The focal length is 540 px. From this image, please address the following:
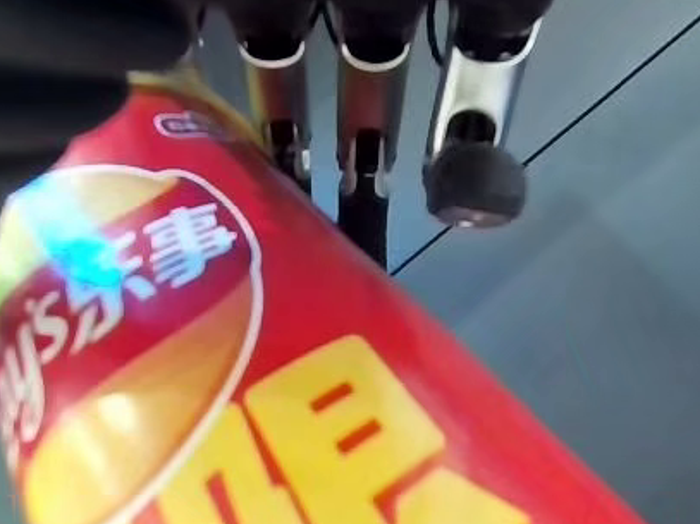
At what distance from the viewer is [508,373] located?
23.6 centimetres

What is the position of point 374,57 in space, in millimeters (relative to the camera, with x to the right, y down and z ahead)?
(5, -44, 118)

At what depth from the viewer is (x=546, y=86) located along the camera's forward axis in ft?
0.891

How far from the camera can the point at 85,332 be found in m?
0.080

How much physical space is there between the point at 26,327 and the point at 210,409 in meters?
0.038

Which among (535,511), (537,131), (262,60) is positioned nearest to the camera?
(535,511)

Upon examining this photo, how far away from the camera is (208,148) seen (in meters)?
0.105

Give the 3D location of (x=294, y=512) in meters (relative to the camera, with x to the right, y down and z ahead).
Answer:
(-0.006, 0.029, 0.062)

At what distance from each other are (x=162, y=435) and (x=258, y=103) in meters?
0.091

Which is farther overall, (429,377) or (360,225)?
(360,225)

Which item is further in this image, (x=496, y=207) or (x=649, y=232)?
(x=649, y=232)

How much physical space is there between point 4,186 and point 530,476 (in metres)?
0.072

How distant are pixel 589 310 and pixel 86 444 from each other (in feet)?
0.682

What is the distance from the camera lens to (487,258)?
0.839ft

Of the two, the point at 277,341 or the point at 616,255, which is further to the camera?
the point at 616,255

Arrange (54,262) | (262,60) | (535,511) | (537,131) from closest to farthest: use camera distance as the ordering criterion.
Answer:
(535,511) < (54,262) < (262,60) < (537,131)

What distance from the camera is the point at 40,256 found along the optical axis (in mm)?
88

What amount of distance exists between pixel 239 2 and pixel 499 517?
0.066 m

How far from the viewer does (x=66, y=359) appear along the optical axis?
79 millimetres

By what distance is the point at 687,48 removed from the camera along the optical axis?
0.819 ft

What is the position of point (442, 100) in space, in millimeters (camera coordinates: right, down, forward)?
(19, -33, 112)

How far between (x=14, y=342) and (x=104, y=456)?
1.15 inches

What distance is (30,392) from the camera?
0.080 meters
